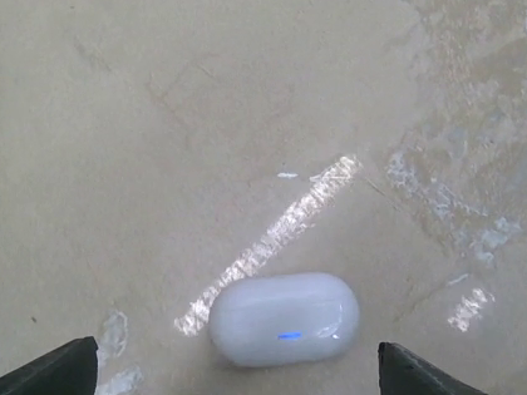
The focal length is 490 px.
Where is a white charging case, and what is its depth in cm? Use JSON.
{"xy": [281, 320], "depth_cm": 21.1}
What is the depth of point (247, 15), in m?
0.255
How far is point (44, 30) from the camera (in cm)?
24.7
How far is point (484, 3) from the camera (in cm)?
26.4
